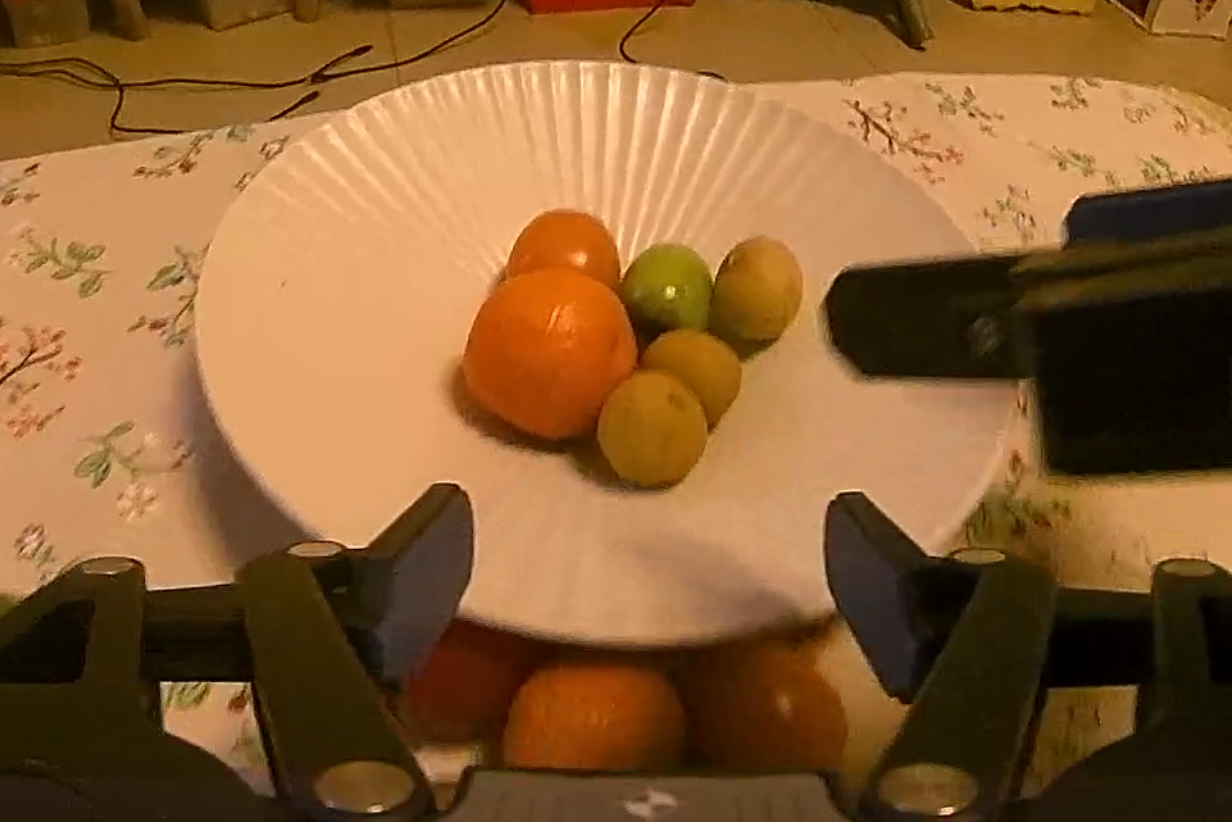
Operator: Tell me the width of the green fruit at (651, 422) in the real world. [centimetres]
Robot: 2.6 centimetres
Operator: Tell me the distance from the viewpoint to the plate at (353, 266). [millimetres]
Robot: 256 millimetres
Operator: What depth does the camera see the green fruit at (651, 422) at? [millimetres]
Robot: 218 millimetres
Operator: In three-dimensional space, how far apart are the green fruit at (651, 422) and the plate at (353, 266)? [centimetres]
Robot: 9.8 centimetres
